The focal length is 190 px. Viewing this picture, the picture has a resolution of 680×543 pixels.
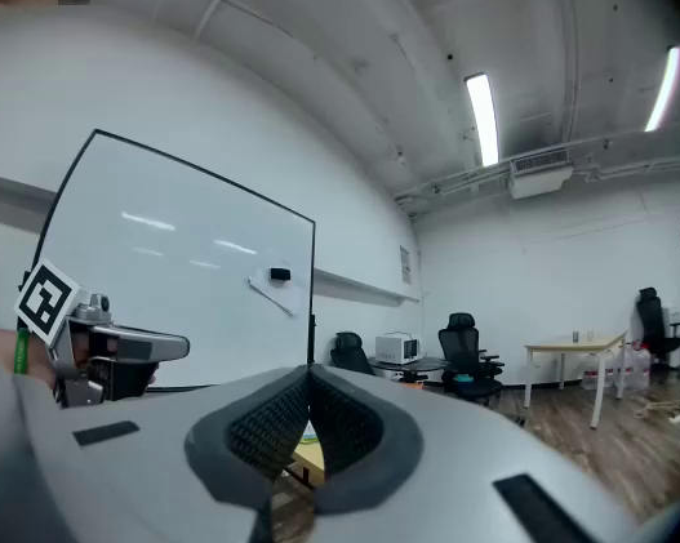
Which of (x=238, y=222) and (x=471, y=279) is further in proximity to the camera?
(x=471, y=279)

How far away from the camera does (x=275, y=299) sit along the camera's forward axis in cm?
87.4

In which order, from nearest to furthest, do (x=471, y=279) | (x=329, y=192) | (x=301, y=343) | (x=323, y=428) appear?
1. (x=323, y=428)
2. (x=301, y=343)
3. (x=329, y=192)
4. (x=471, y=279)

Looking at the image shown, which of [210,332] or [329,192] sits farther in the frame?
[329,192]

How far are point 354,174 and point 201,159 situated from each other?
5.471 feet

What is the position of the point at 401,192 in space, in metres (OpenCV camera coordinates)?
(0.982, -1.215, 2.896)

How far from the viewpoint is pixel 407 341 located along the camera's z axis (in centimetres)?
172.5

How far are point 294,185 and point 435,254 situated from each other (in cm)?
289.7

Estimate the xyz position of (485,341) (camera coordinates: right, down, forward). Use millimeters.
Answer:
(2210, 1029, 2552)

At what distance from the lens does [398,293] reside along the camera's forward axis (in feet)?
8.146

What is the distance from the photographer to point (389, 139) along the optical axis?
1885 mm

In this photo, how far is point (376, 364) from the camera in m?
1.715

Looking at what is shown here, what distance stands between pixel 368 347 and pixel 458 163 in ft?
9.416

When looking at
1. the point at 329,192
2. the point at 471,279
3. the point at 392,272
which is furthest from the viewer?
the point at 471,279

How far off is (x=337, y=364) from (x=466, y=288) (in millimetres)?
2616

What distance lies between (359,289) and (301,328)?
44.80 inches

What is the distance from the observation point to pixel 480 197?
2.975m

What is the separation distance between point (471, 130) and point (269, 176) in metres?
2.649

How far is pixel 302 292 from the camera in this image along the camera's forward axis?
1018mm

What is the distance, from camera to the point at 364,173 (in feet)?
7.675

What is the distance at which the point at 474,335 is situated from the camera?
2.067 meters

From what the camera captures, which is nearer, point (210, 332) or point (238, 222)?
point (210, 332)

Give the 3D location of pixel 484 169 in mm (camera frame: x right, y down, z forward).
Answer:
(2245, -1525, 2487)
